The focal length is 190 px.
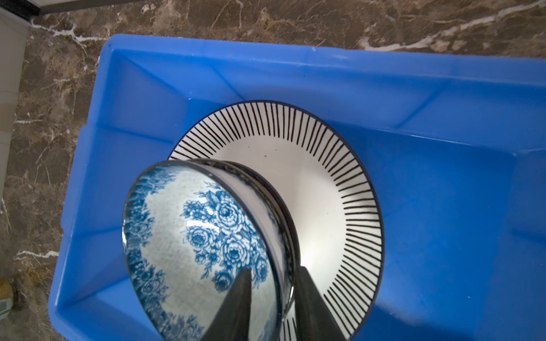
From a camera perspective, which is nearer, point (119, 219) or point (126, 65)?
point (126, 65)

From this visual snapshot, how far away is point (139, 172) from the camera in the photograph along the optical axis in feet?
0.69

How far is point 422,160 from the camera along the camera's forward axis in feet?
0.56

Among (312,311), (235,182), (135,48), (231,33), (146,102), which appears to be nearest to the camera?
(312,311)

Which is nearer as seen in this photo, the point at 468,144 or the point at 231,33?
the point at 468,144

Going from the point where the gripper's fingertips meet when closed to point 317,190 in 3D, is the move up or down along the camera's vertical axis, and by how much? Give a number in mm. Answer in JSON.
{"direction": "up", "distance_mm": 33}

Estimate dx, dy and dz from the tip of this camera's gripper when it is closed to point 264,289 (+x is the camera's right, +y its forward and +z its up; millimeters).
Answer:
(-4, 31, -24)

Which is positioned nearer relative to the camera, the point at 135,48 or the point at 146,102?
the point at 135,48

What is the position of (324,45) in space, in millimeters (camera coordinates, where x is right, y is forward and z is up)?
(56, 208, 126)

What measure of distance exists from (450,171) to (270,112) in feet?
0.54

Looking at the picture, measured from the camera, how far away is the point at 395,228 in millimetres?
175

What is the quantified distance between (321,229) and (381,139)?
9.9 cm

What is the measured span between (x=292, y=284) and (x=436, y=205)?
0.505ft

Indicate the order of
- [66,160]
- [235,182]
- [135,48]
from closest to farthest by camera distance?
[235,182] < [135,48] < [66,160]

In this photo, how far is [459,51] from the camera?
0.567 ft

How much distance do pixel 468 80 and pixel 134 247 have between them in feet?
0.70

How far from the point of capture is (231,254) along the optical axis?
0.496 feet

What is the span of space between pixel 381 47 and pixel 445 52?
5.4 centimetres

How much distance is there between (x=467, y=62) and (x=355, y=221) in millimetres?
105

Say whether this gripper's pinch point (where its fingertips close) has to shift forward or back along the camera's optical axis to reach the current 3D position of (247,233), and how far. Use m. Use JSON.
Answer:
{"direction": "forward", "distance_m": 0.049}

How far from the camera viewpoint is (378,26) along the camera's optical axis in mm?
193

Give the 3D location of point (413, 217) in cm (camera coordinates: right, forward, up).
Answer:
(12.6, 17.2, -4.1)

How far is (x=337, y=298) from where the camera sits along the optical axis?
147 mm

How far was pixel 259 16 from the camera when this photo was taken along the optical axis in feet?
0.76

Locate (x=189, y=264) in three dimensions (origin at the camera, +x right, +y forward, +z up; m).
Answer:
(-0.066, 0.153, -0.072)

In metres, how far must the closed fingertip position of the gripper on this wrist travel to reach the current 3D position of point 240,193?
0.04

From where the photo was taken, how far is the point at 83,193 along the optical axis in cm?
16.7
